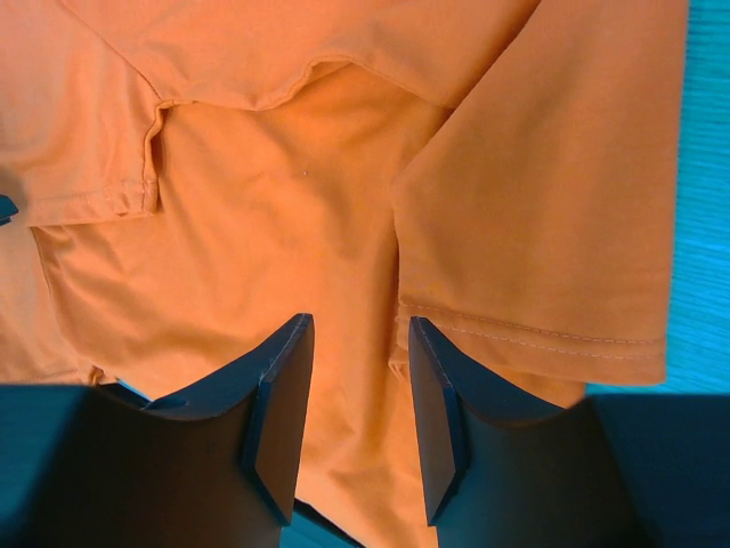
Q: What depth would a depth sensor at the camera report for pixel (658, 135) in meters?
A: roughly 0.153 m
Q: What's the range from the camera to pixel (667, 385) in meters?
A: roughly 0.170 m
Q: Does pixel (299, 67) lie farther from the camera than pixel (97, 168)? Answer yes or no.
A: no
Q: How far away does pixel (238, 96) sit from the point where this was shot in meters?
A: roughly 0.226 m
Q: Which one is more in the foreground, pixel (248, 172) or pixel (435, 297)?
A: pixel (435, 297)
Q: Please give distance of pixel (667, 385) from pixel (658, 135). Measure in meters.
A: roughly 0.094 m
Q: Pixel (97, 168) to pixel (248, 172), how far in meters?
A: roughly 0.124 m
